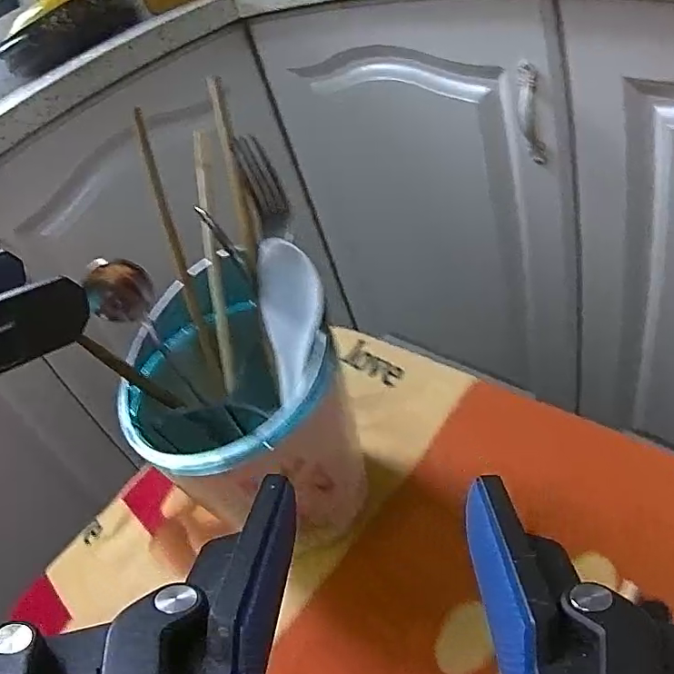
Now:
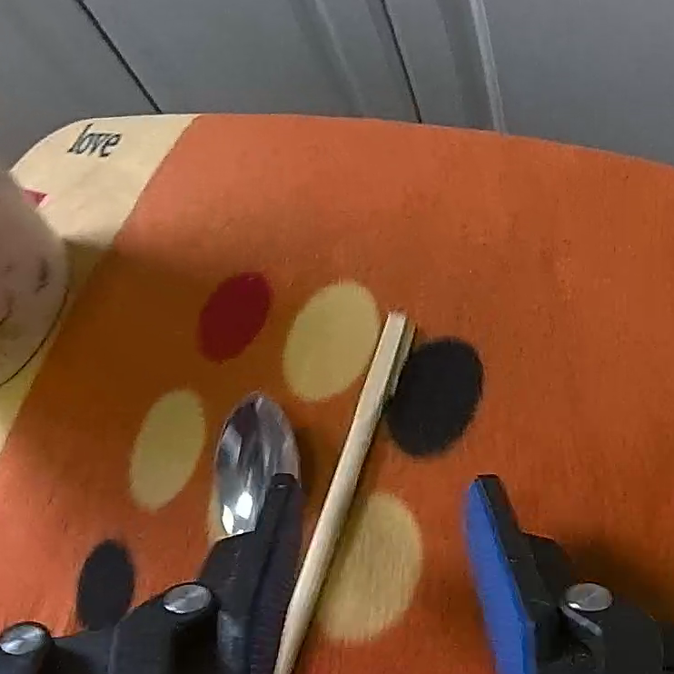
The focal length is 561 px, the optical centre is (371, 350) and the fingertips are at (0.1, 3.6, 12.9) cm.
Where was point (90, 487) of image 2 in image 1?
[394, 653]
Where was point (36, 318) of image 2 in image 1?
[345, 518]
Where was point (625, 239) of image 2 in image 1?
out of view
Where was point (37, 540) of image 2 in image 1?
out of view
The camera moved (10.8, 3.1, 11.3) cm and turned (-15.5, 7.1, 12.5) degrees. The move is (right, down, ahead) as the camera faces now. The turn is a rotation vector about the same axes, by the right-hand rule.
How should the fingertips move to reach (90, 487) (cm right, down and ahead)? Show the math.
Same point in image 1: (394, 653)
Lens distortion: too large to triangulate
Depth ~ 18.1 cm
Right of the camera ~ -10.2 cm
Down from the camera ~ 5.0 cm
Offset = (right, down, depth) - fingertips = (-10.2, 5.0, 18.1) - (0.1, 3.6, 12.9) = (-10.3, 1.4, 5.2) cm
If I closed now, would that point be between the fingertips? no
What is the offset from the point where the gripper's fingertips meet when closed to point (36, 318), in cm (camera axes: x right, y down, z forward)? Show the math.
Same point in image 1: (345, 518)
Lens distortion: too large to triangulate
Depth ~ 21.9 cm
Right of the camera ~ -15.0 cm
Down from the camera ~ -1.4 cm
Offset = (right, down, depth) - fingertips = (-15.0, -1.4, 21.9) - (0.1, 3.6, 12.9) = (-15.1, -5.0, 9.0) cm
If I closed now, would that point be between the fingertips? no
